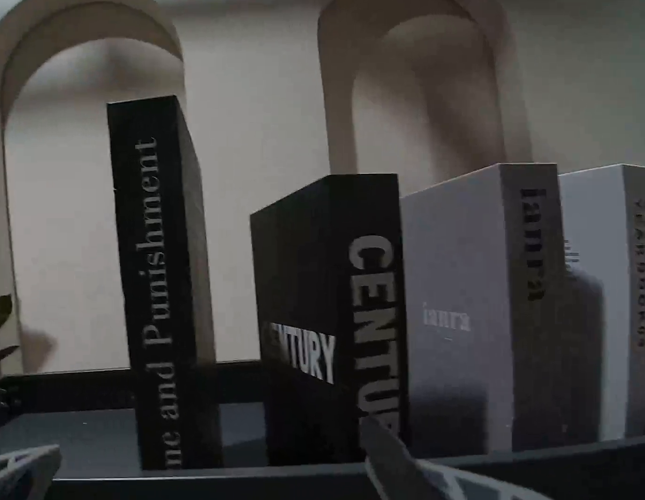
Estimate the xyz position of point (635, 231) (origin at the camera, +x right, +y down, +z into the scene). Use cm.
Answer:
(19.7, -1.5, 29.9)

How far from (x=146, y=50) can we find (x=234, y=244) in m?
0.904

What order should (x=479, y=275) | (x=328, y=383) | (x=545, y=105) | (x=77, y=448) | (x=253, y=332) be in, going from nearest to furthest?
(x=328, y=383) < (x=479, y=275) < (x=77, y=448) < (x=253, y=332) < (x=545, y=105)

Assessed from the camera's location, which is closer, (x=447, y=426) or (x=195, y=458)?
(x=195, y=458)

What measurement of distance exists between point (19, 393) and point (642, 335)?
0.670 meters

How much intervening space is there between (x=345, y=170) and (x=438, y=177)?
381 millimetres

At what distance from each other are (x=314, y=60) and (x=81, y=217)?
1072mm

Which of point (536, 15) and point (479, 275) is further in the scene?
point (536, 15)

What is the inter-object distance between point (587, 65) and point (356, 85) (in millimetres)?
957

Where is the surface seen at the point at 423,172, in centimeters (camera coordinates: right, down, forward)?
(41.4, -31.5, 200.2)

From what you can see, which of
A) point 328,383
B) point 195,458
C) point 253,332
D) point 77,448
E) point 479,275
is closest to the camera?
point 195,458

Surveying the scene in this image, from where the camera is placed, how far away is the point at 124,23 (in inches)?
71.33

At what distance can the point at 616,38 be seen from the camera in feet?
6.626

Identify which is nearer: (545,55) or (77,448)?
(77,448)

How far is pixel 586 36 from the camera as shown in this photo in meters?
1.986

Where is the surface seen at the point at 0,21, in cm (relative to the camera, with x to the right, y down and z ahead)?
(-117.9, -92.2, 153.8)

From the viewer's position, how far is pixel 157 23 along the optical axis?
1834mm

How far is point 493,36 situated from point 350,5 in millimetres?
604

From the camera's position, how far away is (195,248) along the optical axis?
28.3cm

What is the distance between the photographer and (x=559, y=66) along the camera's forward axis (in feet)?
6.372

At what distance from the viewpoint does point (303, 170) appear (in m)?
1.713

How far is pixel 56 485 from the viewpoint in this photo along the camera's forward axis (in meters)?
0.213

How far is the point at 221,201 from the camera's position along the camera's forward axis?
1648mm
